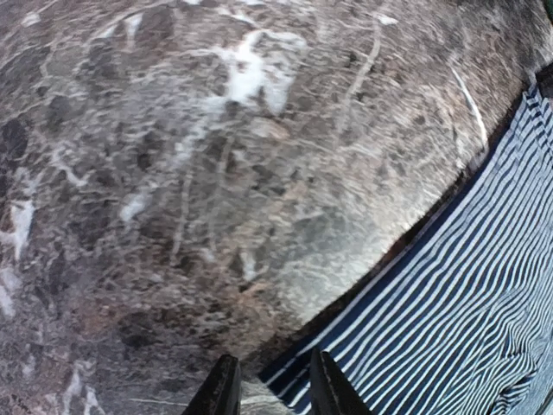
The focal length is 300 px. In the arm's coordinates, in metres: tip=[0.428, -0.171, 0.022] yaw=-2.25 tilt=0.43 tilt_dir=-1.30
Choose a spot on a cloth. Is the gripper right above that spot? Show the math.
Cloth: at (449, 294)
Where the gripper would land: (271, 357)
Gap right in the image ≈ 0.084 m
Gap up in the image ≈ 0.011 m
Image right, in the arm's axes = (cos(yaw), sin(yaw)) = (cos(-2.25), sin(-2.25)) = (-0.628, -0.778)
Image up, in the arm's axes = (-sin(yaw), cos(yaw)) = (0.778, -0.628)
Move = gap right · image right + gap up · image up = 0.084 · (-0.628, -0.778) + 0.011 · (0.778, -0.628) = (-0.044, -0.072) m
New position = tip + move = (0.428, -0.171) + (-0.044, -0.072) = (0.384, -0.243) m
Distance to move = √((-0.044)² + (-0.072)²) = 0.084 m
Lined up (within 0.02 m)? 0.084 ≥ 0.02, so no
